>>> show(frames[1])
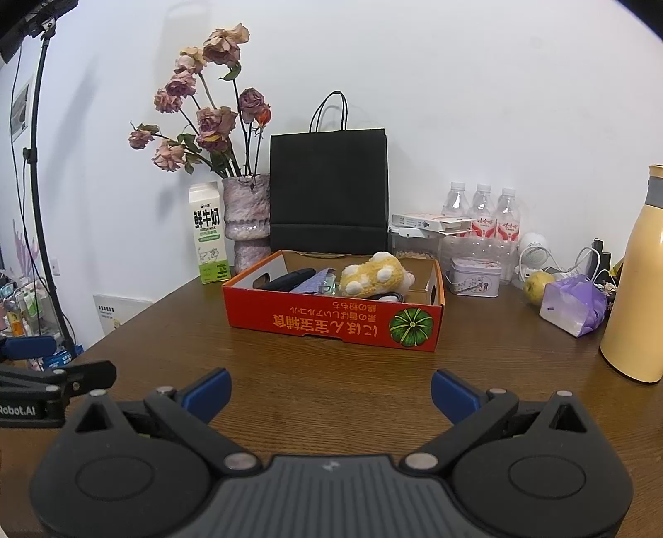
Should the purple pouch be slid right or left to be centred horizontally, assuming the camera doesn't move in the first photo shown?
Left
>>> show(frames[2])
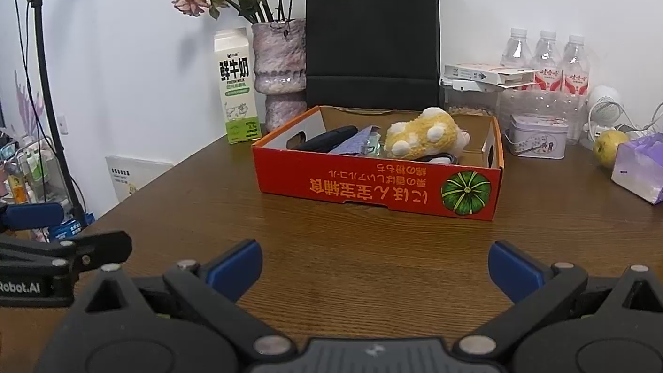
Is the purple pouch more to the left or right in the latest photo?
Right
